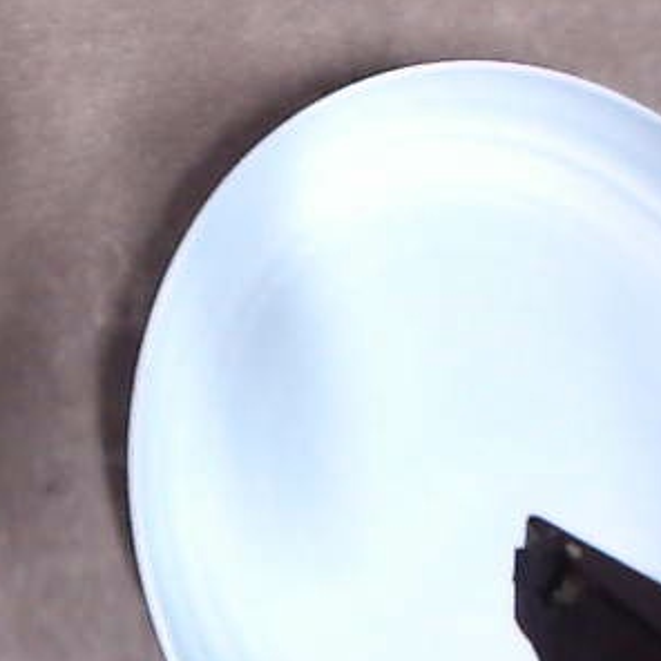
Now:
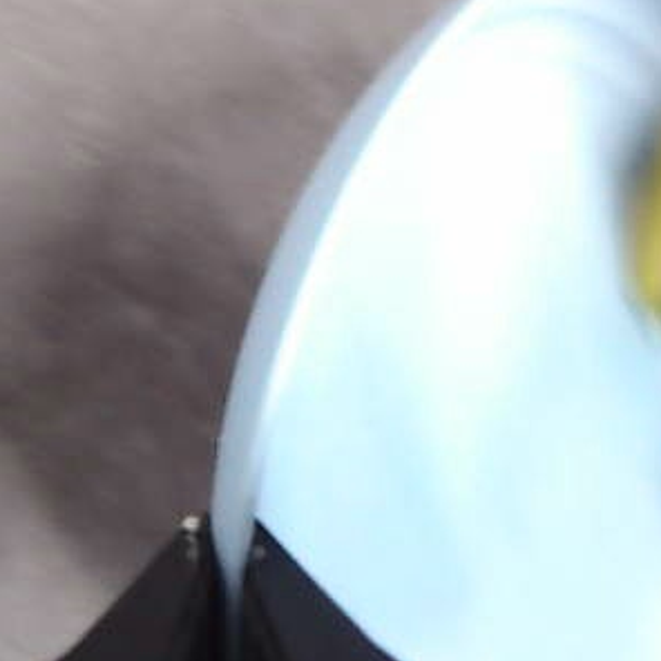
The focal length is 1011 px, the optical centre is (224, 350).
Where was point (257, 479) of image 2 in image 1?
moved
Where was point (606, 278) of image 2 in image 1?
out of view
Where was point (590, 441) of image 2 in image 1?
out of view
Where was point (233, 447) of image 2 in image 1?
moved
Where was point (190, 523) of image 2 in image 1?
on the gripper
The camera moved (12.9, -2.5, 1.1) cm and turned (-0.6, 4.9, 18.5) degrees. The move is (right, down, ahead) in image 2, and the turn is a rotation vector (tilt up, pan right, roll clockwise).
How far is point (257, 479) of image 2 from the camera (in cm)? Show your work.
In image 1: it moved, so can't triangulate
Estimated depth ≈ 11.6 cm
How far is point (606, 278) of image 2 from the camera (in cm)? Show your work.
In image 1: out of view, so can't triangulate
Estimated depth ≈ 18.3 cm
